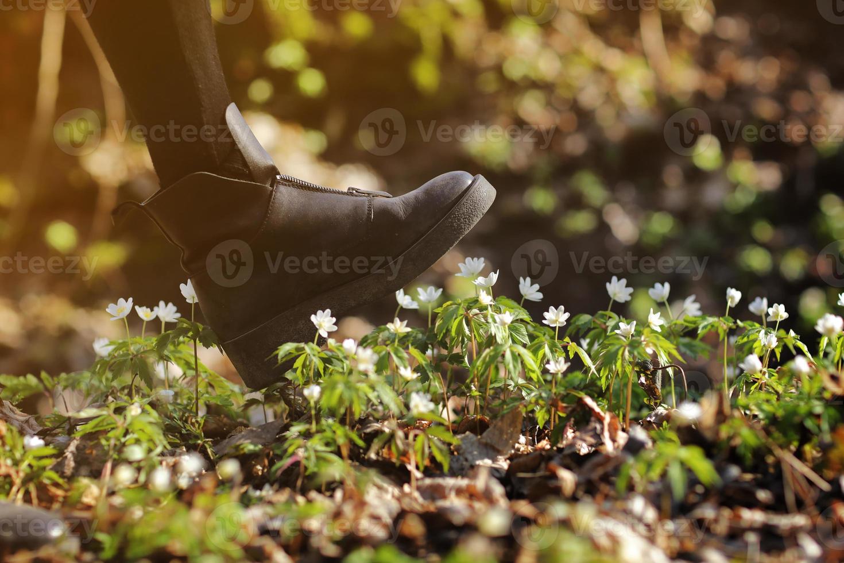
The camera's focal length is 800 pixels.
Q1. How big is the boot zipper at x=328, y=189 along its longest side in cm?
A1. 10.3 cm

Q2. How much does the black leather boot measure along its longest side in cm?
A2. 32.8 cm

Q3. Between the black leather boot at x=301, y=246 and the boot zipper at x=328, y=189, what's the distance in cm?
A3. 5.7 cm

